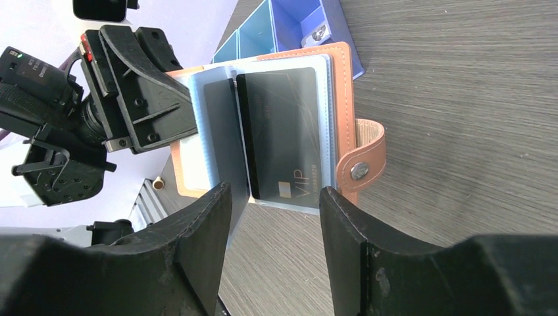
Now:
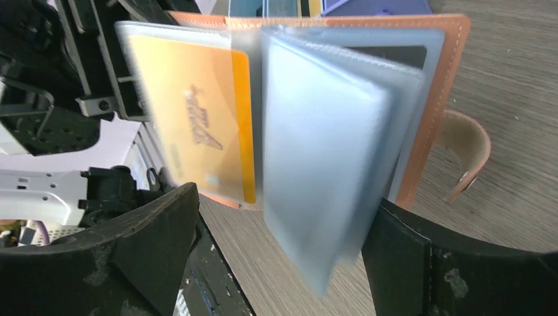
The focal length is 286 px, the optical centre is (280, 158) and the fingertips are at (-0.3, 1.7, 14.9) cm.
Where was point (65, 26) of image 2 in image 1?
[93, 92]
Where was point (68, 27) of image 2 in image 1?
[96, 93]
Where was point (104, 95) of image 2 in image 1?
[122, 136]
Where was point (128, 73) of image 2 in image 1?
[141, 116]
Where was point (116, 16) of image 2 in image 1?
[130, 81]
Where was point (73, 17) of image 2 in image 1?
[99, 86]
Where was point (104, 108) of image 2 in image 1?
[123, 145]
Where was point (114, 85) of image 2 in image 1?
[129, 128]
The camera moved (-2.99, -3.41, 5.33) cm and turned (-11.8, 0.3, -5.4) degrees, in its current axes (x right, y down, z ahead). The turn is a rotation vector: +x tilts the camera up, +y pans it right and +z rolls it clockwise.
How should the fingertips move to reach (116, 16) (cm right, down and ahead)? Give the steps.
In image 1: (130, 81)
Lens distortion: too large to triangulate
Depth by eye ≈ 15.1 cm
Right of the camera ≈ -8.8 cm
Down from the camera ≈ -7.7 cm
Offset = (right, down, depth) - fingertips = (-8.8, -7.7, 15.1) - (-0.3, 1.7, 14.9) = (-8.5, -9.4, 0.2) cm
If I closed now, would that point be between the fingertips? no
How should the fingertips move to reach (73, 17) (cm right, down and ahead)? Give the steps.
In image 1: (99, 86)
Lens distortion: too large to triangulate
Depth by eye ≈ 15.2 cm
Right of the camera ≈ -11.2 cm
Down from the camera ≈ -7.6 cm
Offset = (right, down, depth) - fingertips = (-11.2, -7.6, 15.2) - (-0.3, 1.7, 14.9) = (-10.9, -9.3, 0.3) cm
If I closed now, would that point be between the fingertips? no
